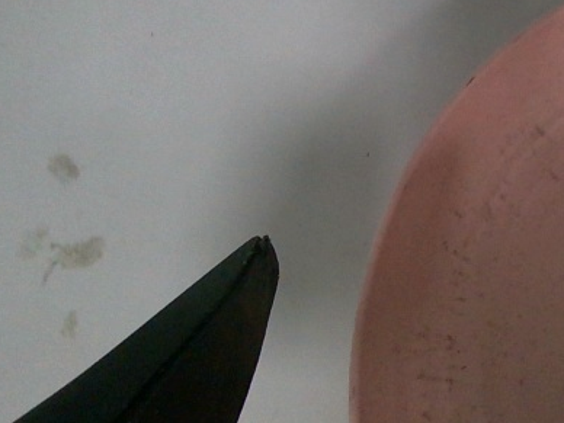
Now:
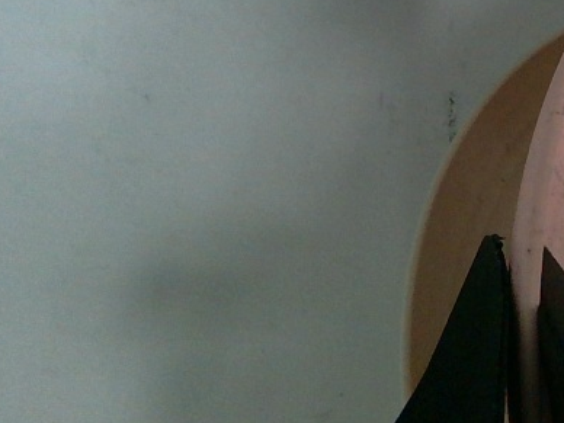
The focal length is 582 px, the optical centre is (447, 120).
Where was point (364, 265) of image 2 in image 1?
out of view
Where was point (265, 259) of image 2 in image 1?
out of view
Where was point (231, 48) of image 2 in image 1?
out of view
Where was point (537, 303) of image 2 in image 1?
on the gripper
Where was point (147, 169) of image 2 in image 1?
out of view
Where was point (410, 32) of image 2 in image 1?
out of view
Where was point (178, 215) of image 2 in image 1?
out of view
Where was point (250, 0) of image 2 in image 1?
out of view
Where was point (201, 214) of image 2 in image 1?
out of view
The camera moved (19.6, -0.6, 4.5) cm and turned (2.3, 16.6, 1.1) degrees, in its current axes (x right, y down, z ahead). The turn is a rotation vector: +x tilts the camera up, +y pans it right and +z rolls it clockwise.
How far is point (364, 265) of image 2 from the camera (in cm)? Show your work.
In image 1: out of view, so can't triangulate
Depth by eye ≈ 17.2 cm
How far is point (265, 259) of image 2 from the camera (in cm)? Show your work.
In image 1: out of view, so can't triangulate
Depth by eye ≈ 16.7 cm
